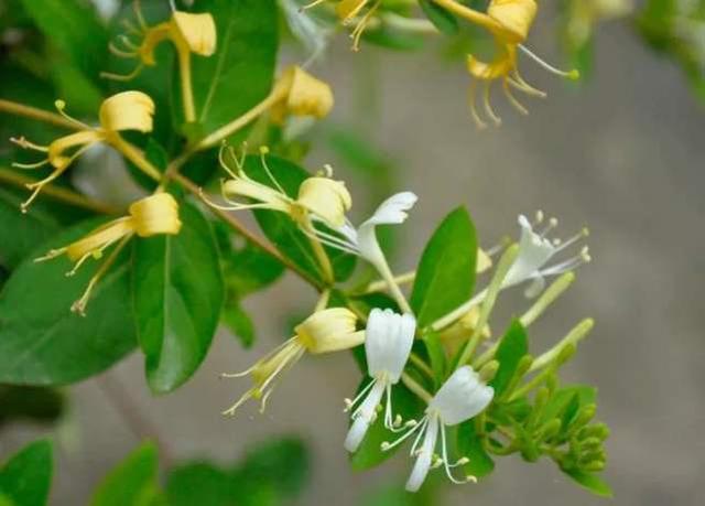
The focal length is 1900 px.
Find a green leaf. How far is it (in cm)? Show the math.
Location: (176, 300)
Edges: (167, 390), (185, 203)
Size in pixels = sqrt((185 - 167)^2 + (390 - 203)^2) = 188 px
Physical size ≈ 4.8 cm
Distance = focal length * physical size / size in pixels = 1900 * 4.8 / 188 = 48.5 cm
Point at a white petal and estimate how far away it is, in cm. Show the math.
Location: (388, 343)
Edges: (389, 380), (391, 310)
Size in pixels = sqrt((391 - 389)^2 + (380 - 310)^2) = 70 px
Physical size ≈ 1.6 cm
Distance = focal length * physical size / size in pixels = 1900 * 1.6 / 70 = 43.4 cm
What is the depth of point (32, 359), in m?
0.48
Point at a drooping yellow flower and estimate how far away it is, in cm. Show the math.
Location: (118, 230)
Edges: (66, 275), (175, 201)
Size in pixels = sqrt((175 - 66)^2 + (275 - 201)^2) = 132 px
Physical size ≈ 3.1 cm
Distance = focal length * physical size / size in pixels = 1900 * 3.1 / 132 = 44.6 cm
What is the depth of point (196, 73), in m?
0.51
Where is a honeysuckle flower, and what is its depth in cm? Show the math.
Location: (275, 197)
Edges: (223, 182), (349, 208)
Size in pixels = sqrt((349 - 223)^2 + (208 - 182)^2) = 129 px
Physical size ≈ 3.0 cm
Distance = focal length * physical size / size in pixels = 1900 * 3.0 / 129 = 44.2 cm
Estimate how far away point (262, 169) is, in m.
0.47
